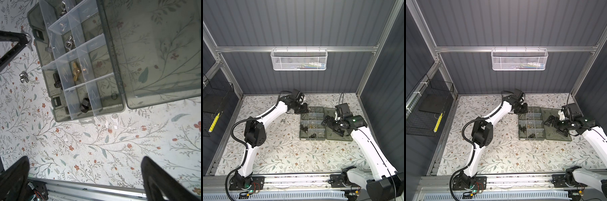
1. The point at x=42, y=66 is how far from the camera?
Roughly 0.293 metres.
2. The brass wing nut near x=75, y=71 is how far from the camera?
Roughly 0.295 metres.
3. The flipped-out lid near x=174, y=43 is how far from the camera?
Roughly 0.231 metres.
